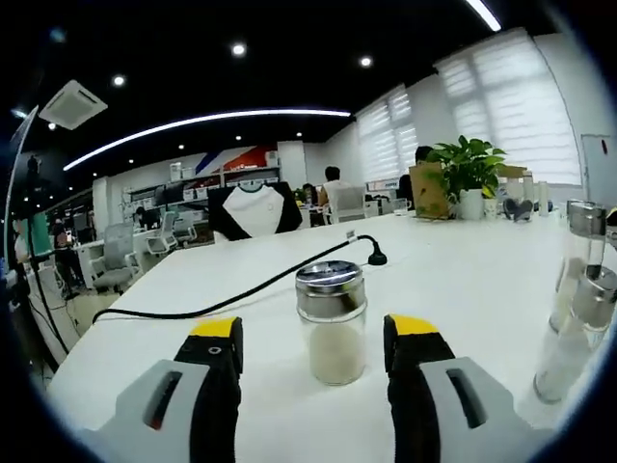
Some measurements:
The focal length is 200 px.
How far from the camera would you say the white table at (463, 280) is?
I'd say 23.5 cm.
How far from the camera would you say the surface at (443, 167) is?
I'd say 68.7 cm.
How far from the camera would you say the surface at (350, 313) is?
I'd say 11.1 cm.
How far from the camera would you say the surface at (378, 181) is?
I'd say 370.2 cm.
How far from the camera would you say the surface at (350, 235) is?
I'd say 33.6 cm.
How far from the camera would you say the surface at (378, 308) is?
I'd say 22.0 cm.
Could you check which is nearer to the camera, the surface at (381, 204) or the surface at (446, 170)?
Going with the surface at (446, 170).
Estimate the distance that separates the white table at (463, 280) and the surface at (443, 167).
Just about 63.9 cm.
